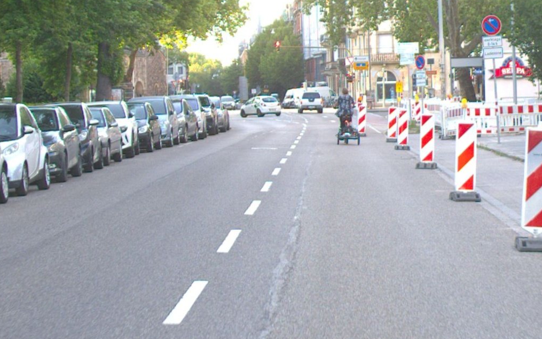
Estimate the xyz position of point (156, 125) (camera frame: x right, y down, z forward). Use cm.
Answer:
(-329, -125, 5259)

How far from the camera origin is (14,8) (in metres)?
58.4

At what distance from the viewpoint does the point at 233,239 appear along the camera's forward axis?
19926 millimetres

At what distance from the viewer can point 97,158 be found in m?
37.6

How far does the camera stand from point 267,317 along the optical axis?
42.9ft

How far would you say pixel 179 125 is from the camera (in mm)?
56848

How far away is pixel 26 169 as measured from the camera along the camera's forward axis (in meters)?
30.0

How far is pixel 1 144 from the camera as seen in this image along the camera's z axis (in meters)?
27.0

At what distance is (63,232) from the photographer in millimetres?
20361

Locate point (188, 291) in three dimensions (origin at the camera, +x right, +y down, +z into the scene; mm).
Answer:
(-657, 968, 14745)

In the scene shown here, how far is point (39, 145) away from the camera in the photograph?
100ft

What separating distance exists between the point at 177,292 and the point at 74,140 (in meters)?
20.2

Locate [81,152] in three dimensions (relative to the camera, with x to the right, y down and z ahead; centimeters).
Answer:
(-360, -32, 3510)
